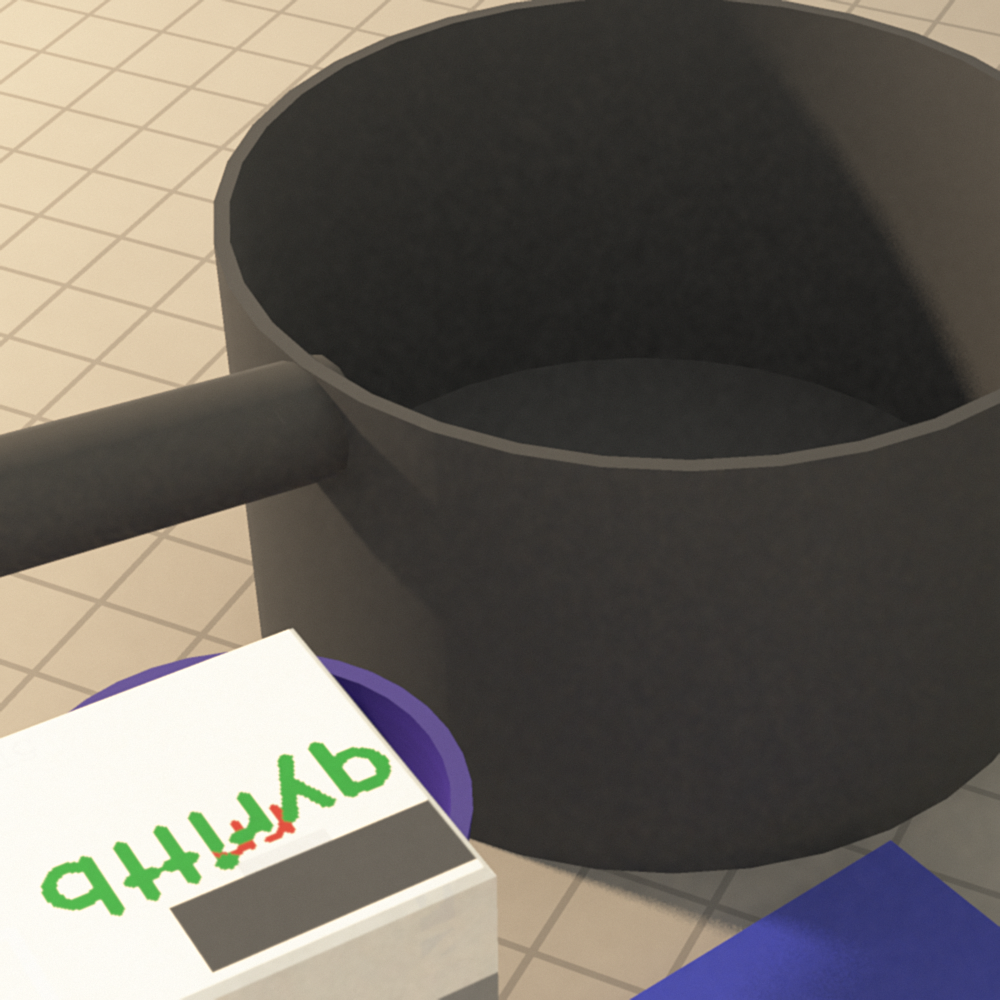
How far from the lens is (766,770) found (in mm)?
470

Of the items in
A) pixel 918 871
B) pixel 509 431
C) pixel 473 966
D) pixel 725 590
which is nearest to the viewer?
pixel 473 966

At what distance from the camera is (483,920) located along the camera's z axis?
0.224 meters

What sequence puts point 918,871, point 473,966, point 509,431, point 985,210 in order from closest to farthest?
point 473,966 < point 918,871 < point 985,210 < point 509,431

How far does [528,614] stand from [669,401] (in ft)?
0.511

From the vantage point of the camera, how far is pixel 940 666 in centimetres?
47.3

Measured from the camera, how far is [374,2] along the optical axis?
763 millimetres

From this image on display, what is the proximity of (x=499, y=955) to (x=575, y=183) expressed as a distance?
0.189 metres

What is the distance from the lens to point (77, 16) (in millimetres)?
758

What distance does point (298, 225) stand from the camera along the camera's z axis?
0.537 metres

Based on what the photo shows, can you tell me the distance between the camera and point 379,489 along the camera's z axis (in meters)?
0.451

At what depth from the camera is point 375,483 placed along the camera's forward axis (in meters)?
0.450

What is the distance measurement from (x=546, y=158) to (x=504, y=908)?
179mm

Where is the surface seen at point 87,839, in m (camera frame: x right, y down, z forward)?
(-0.035, 0.029, 0.225)

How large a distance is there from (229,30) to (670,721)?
354 mm

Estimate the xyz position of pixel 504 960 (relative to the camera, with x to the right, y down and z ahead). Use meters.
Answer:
(0.001, 0.082, 0.468)

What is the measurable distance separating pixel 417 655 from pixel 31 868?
24.9 centimetres

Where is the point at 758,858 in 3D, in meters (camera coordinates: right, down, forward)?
(0.048, 0.066, 0.484)

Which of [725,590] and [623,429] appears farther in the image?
[623,429]

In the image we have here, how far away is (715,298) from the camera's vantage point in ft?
1.964

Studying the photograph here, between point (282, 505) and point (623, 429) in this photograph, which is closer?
point (282, 505)

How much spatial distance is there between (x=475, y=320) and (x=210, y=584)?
0.090m
